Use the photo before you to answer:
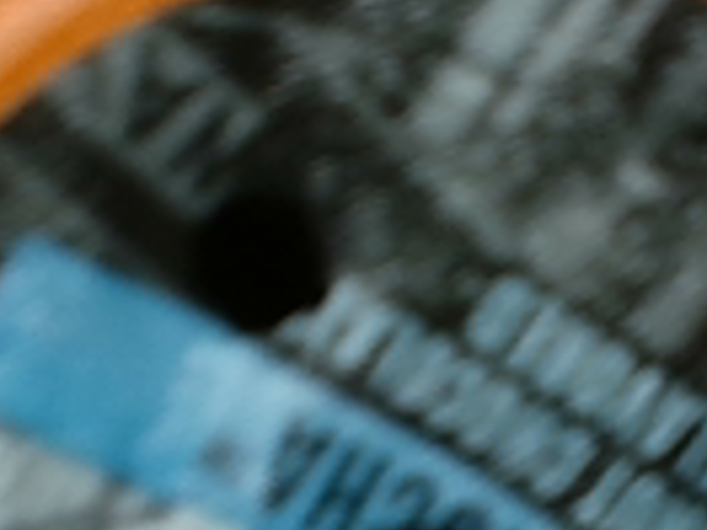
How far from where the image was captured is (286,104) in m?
0.05

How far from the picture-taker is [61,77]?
53 millimetres

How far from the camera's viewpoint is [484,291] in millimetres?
54

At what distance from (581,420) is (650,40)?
13 millimetres

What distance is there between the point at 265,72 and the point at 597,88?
1.1 cm

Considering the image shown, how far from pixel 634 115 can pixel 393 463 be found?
0.56 inches

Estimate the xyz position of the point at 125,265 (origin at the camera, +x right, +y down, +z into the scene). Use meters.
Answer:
(-0.007, 0.000, 0.054)

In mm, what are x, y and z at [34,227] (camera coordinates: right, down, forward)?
(-10, -1, 54)

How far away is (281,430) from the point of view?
0.181 ft

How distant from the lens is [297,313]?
5.5 centimetres

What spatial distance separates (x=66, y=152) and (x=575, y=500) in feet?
0.07

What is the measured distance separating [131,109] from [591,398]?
18 mm

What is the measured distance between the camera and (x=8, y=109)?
5.3 centimetres

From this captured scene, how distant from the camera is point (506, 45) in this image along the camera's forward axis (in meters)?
0.05

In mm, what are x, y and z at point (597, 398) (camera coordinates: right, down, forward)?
(8, 4, 54)

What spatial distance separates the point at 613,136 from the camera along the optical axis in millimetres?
52

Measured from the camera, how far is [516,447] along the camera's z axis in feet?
0.18
